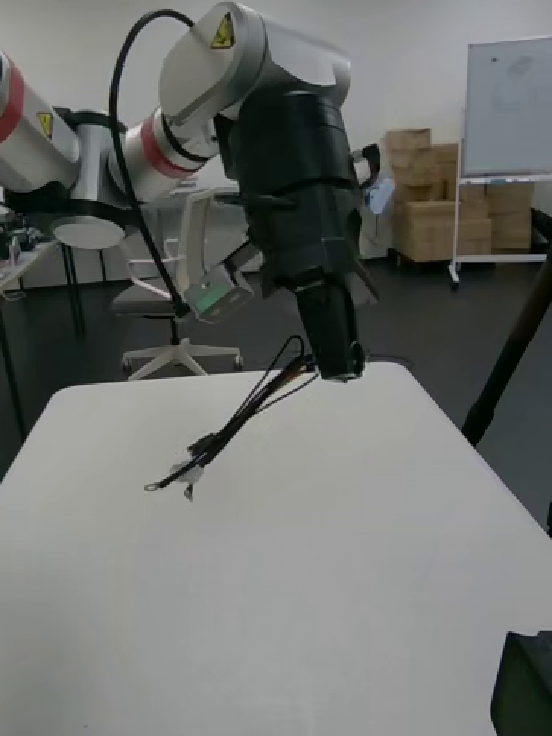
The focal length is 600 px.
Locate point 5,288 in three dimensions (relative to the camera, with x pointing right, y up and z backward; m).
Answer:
(-1.096, 0.324, -2.348)

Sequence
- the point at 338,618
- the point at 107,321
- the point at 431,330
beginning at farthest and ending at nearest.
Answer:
the point at 107,321 → the point at 431,330 → the point at 338,618

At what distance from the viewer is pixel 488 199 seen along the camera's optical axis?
4.893 m

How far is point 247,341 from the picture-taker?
11.906 ft

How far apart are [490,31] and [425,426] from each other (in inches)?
190.93

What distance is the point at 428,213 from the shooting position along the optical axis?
474.7 cm

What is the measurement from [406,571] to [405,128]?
4.825 m

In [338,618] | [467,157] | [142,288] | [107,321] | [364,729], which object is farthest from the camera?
[467,157]

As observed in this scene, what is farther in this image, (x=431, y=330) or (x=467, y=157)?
(x=467, y=157)

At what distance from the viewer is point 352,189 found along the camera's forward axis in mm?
405

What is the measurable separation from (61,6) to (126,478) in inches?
188.04

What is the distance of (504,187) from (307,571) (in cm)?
486.8

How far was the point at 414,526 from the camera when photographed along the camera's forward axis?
758 mm

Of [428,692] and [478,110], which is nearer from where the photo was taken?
[428,692]

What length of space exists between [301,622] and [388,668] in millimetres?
96

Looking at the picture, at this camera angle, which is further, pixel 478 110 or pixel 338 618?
pixel 478 110

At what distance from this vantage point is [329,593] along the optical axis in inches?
25.76

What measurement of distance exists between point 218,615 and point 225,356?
8.814 ft

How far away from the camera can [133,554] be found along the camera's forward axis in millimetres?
727

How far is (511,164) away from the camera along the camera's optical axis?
4.574 m

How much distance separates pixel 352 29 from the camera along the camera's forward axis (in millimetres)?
4636

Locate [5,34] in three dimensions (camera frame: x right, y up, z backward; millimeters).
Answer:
(-2082, 2575, -4402)

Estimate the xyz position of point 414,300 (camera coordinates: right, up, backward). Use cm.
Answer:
(99.5, 49.3, -438.9)
